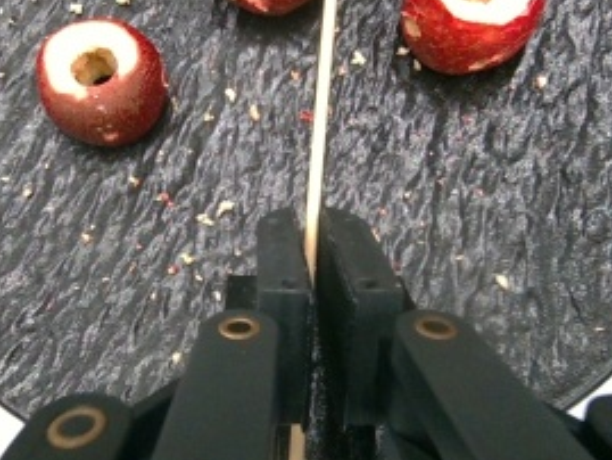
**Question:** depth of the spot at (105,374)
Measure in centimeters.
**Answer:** 10.1

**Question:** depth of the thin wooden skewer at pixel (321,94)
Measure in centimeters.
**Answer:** 12.6

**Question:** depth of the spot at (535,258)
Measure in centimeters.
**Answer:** 11.3

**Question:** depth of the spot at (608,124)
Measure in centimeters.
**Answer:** 12.0

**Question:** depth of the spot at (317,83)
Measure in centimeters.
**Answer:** 12.8

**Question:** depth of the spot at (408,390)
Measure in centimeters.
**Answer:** 6.5

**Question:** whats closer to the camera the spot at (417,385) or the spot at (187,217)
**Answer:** spot at (417,385)

